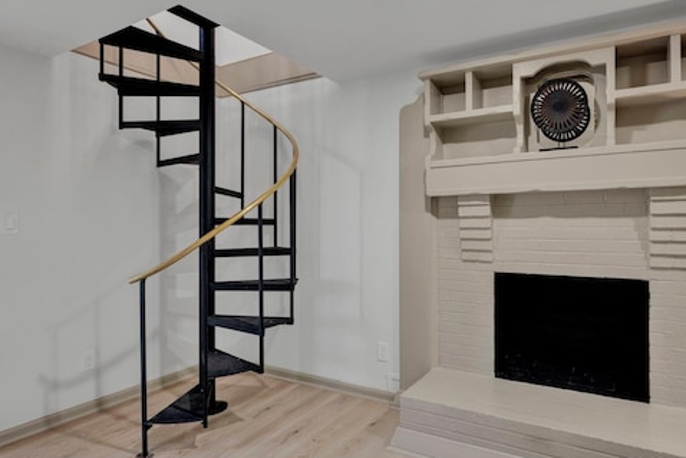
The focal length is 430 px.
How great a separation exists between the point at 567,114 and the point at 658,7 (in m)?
0.62

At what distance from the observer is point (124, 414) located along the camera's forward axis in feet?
9.79

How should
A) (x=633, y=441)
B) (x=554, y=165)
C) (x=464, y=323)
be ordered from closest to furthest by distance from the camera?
(x=633, y=441) < (x=554, y=165) < (x=464, y=323)

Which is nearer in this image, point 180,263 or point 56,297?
point 56,297

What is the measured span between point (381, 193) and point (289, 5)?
4.33 feet

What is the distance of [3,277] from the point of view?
263 cm

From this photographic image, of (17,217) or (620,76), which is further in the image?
(17,217)

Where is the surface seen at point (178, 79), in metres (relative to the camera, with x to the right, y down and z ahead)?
(-1.25, -1.16, 3.46)

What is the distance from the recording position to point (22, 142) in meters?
2.68

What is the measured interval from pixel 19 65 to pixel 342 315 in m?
2.47

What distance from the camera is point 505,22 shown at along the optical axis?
7.07 ft

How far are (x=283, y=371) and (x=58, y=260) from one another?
1.70 m

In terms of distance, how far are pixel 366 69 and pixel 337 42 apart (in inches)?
17.8

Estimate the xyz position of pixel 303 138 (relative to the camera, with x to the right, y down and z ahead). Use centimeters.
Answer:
(-29, -70, 337)

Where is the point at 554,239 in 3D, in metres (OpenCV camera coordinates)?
(1.22, 0.06, 2.36)

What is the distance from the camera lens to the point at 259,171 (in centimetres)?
363

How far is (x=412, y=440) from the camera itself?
2303mm

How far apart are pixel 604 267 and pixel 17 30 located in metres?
3.35

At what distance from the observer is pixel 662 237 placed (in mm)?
2002

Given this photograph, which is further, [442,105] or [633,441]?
[442,105]

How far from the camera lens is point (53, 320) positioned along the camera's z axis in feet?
9.30

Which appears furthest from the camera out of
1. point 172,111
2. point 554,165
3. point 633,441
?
point 172,111

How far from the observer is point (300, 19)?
87.5 inches
